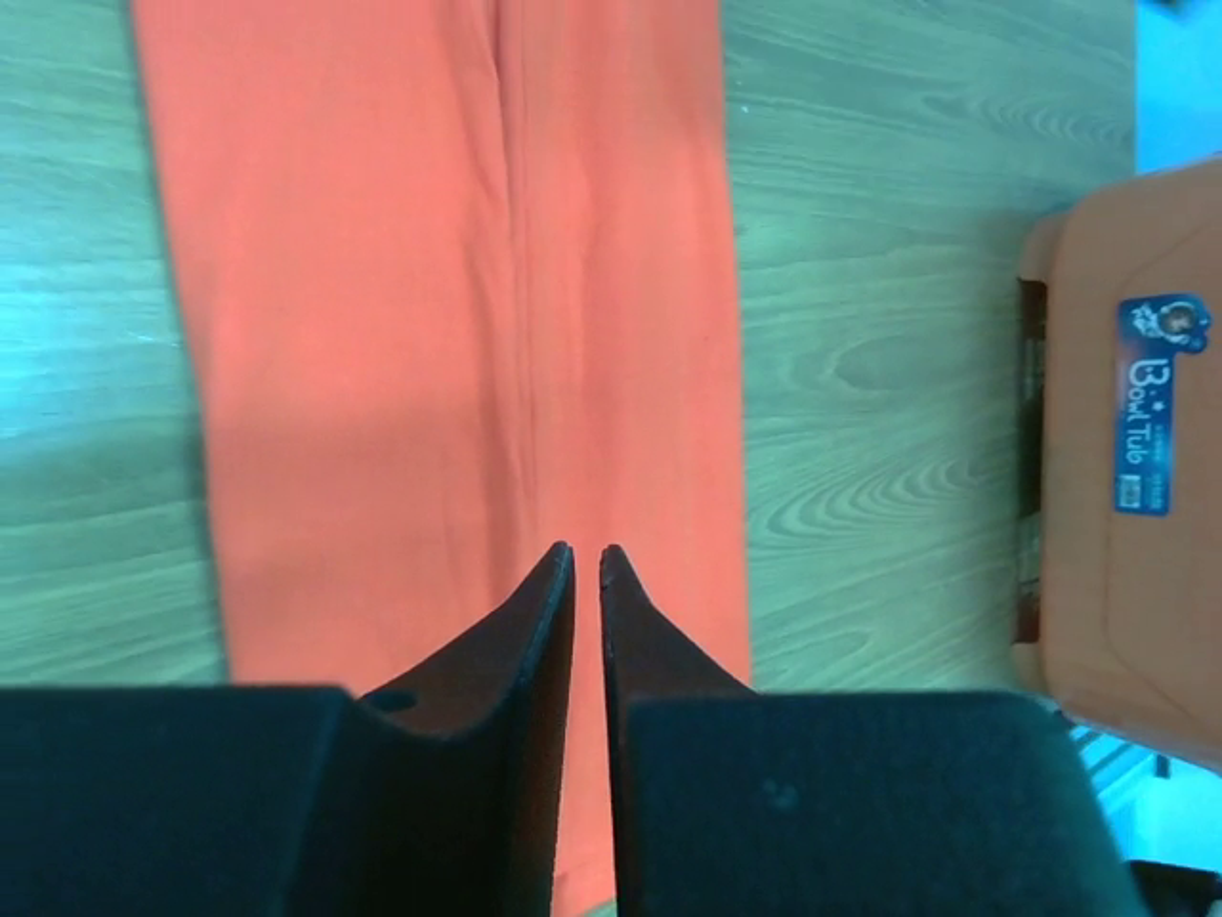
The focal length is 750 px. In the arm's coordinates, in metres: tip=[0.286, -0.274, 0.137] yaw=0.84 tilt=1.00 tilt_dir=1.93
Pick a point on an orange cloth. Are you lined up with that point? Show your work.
Orange cloth: pixel (447, 211)
Where the gripper would land, going straight down: (384, 516)
Gap right in the image ≈ 0.023 m
Gap up in the image ≈ 0.105 m
Image right, in the arm's axes = (cos(yaw), sin(yaw)) = (cos(0.84), sin(0.84)) = (0.667, 0.745)
Image up, in the arm's axes = (-sin(yaw), cos(yaw)) = (-0.745, 0.667)
Move = gap right × image right + gap up × image up = 0.023 × (0.667, 0.745) + 0.105 × (-0.745, 0.667) = (-0.063, 0.087) m
Target = tip + move = (0.286, -0.274) + (-0.063, 0.087) = (0.223, -0.187) m
Length of the move = √((-0.063)² + 0.087²) = 0.107 m
Lined up (within 0.02 m)? 0.107 ≥ 0.02, so no
